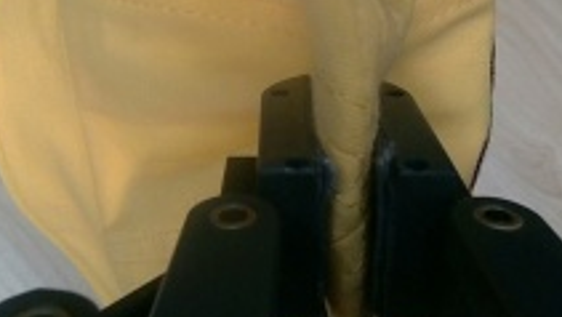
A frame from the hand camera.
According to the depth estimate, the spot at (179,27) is fourteen centimetres from the camera.
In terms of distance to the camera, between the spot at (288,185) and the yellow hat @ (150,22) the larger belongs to the yellow hat @ (150,22).
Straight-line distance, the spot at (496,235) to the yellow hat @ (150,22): ten centimetres.
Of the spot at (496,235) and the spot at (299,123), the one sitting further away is the spot at (299,123).
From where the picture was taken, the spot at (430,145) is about eight centimetres away.
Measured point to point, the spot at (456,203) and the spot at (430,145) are one centimetre apart.
